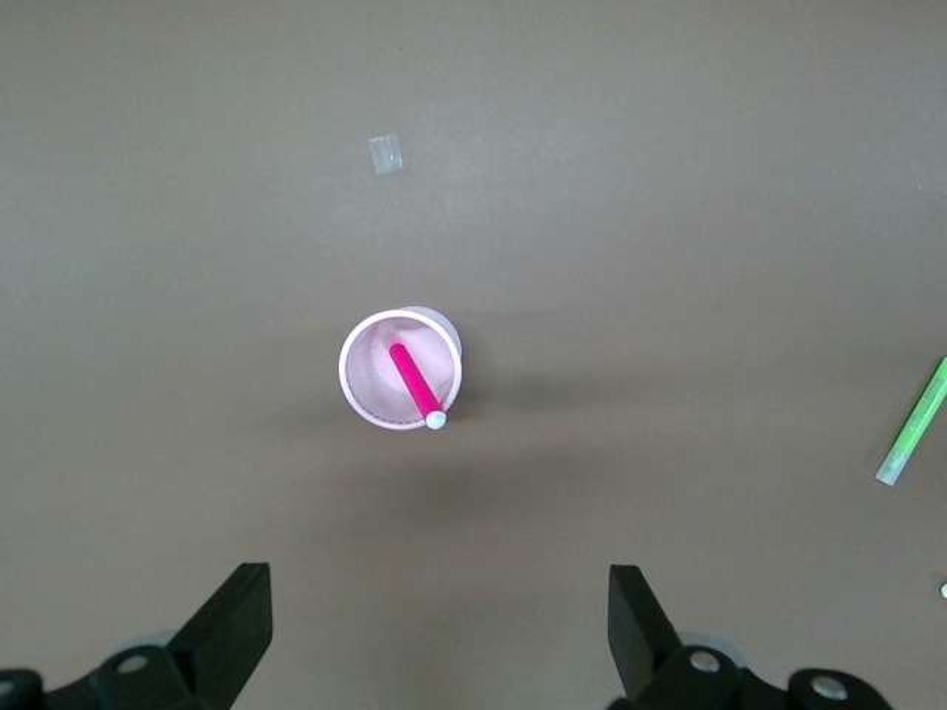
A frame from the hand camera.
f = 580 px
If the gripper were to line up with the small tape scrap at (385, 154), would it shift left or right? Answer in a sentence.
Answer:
The small tape scrap at (385, 154) lies to the gripper's left.
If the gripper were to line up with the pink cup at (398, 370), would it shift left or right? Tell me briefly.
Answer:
The pink cup at (398, 370) lies to the gripper's left.
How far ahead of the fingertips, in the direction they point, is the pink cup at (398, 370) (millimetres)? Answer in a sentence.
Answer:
The pink cup at (398, 370) lies ahead of the gripper tips, along the gripper axis, by 303 mm.
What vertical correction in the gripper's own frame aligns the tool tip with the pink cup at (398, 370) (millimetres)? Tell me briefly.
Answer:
Move the gripper 28 mm up.
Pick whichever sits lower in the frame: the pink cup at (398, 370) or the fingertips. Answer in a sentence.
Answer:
The fingertips are lower in the frame.
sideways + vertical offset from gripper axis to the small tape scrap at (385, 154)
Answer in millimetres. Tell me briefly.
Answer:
Move 69 mm left and 210 mm up.
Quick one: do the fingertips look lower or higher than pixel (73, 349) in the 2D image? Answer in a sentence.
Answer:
In the 2D image, the fingertips appear lower than pixel (73, 349).
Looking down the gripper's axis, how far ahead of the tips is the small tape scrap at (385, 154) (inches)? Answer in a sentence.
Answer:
The fingertips would draw even with the small tape scrap at (385, 154) after a forward move of 13.5 in.
